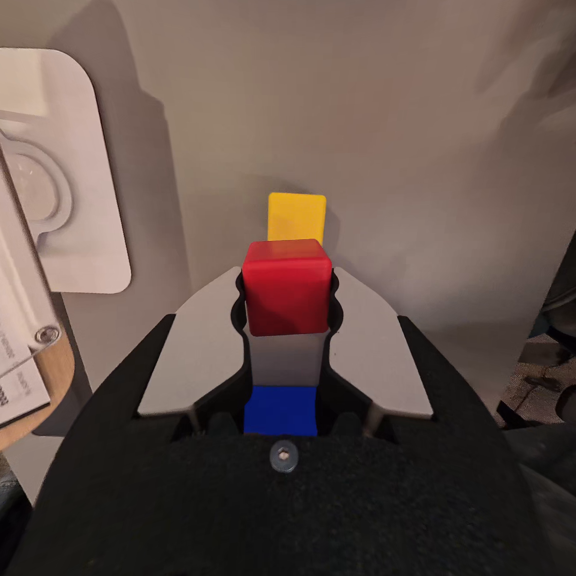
Q: How far back from the spot at pixel 356,64 is the spot at pixel 490,353 along the optical axis? Round it.
A: 10 centimetres
Q: Could you work out the distance between the spot at pixel 356,64 and the spot at pixel 125,410? Round it.
A: 29 centimetres
Q: The spot at pixel 58,323: more than 10 centimetres from the lens or not? True or false?
A: true
Q: Which one is less deep in the scene, the spot at pixel 125,410 or the spot at pixel 553,448?
A: the spot at pixel 125,410
Q: What depth would a depth sensor at the camera report for the spot at pixel 469,426? Round it.
A: 6 centimetres
Q: How far apart, point to point, are the spot at pixel 490,353 and the spot at pixel 58,323? Round it.
A: 44 centimetres
Q: Less than 50 centimetres between the lens and the spot at pixel 490,85? True or false?
A: true
